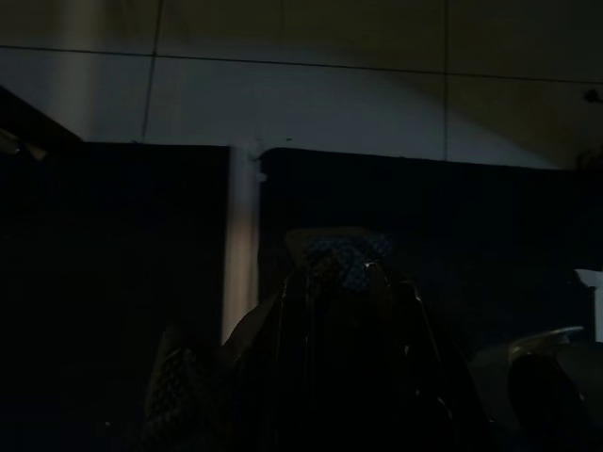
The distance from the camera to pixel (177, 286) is 700 millimeters.
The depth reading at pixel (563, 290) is 711 millimeters.
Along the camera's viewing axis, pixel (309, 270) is 101 millimeters out.
